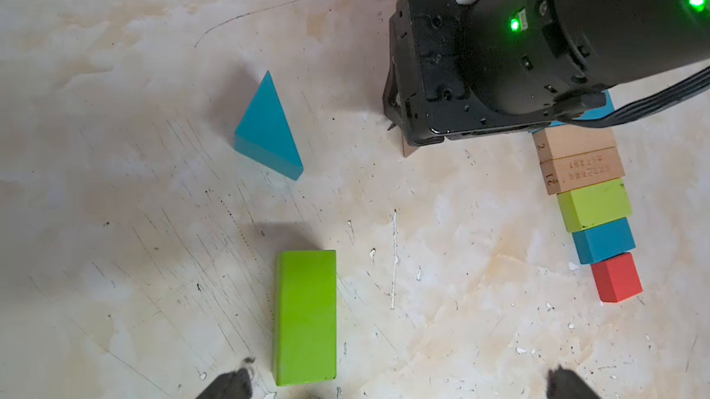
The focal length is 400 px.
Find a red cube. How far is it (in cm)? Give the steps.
Pixel: (616, 278)
Endpoints: (596, 285), (637, 273)
Size in pixels = √((637 − 596)² + (285 − 273)²) = 43 px
Real size ≈ 3.4 cm
Distance from the camera = focal length × real size / size in pixels = 400 × 3.4 / 43 = 31.6 cm
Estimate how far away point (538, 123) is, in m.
0.190
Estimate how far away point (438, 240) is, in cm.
27.0
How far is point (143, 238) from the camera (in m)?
0.206
